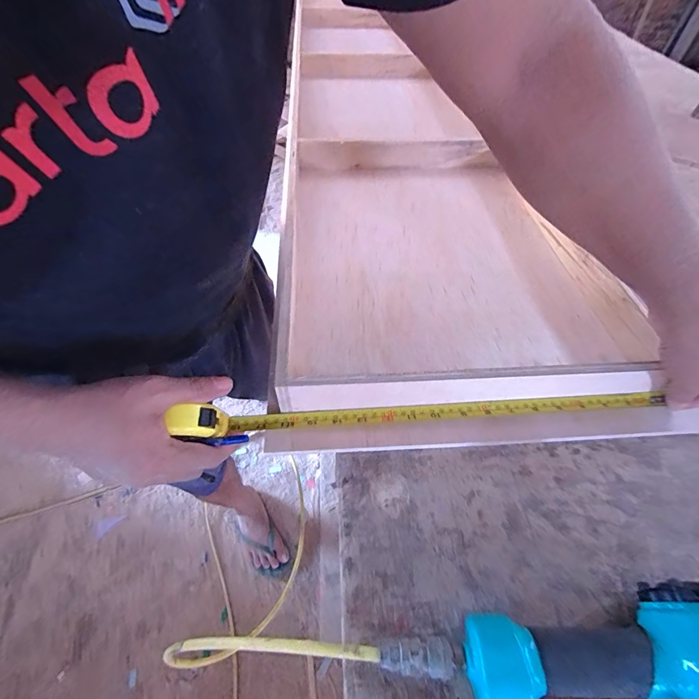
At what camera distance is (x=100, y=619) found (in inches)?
36.32

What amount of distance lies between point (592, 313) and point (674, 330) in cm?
17.8

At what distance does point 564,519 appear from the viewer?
33.3cm

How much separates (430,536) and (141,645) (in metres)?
0.970

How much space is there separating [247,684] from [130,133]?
43.37 inches

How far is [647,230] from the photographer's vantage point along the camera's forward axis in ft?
0.911

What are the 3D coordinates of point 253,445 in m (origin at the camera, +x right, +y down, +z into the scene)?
(-0.316, 0.316, 1.205)

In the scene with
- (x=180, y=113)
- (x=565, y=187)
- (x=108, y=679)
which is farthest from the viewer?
(x=108, y=679)

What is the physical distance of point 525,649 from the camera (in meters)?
0.248

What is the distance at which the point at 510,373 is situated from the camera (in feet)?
1.164

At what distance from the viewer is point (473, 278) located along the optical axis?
51.7 cm

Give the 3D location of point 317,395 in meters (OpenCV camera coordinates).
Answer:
(-0.031, 0.045, 0.361)

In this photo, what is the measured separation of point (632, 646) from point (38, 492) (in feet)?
4.690

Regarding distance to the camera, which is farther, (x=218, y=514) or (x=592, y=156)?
(x=218, y=514)

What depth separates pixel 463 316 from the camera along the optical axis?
47.1 centimetres

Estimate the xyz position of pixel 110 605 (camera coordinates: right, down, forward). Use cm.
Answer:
(-61.3, 65.6, 94.3)

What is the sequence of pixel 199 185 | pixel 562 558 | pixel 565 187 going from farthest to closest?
pixel 562 558, pixel 565 187, pixel 199 185

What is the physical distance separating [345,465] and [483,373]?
0.162m

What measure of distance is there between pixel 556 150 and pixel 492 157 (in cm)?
50.0

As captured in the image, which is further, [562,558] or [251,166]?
[562,558]

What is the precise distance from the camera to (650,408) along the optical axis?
390 millimetres

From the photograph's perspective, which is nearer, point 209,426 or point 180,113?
point 180,113

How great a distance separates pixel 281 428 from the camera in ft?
1.214
